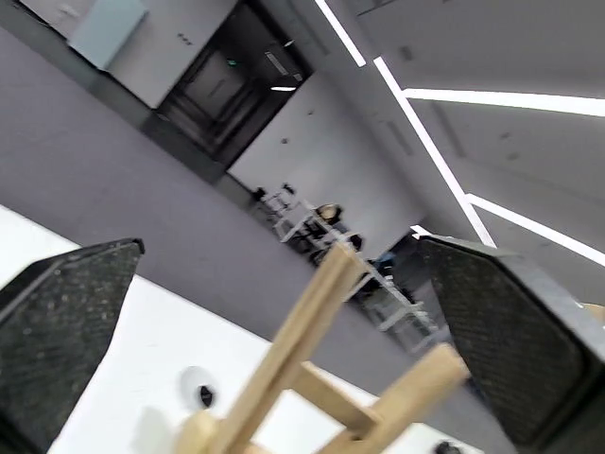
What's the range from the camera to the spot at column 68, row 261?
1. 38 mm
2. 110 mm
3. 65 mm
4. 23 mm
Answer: 3. 65 mm
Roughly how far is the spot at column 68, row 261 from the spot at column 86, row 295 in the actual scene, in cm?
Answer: 1.1 cm.
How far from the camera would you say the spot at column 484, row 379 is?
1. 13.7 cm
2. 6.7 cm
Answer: 2. 6.7 cm
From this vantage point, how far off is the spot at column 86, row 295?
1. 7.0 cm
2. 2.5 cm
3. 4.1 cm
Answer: 1. 7.0 cm
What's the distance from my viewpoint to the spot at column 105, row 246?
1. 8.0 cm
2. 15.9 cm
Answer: 1. 8.0 cm
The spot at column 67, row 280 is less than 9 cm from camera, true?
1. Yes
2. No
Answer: 1. Yes
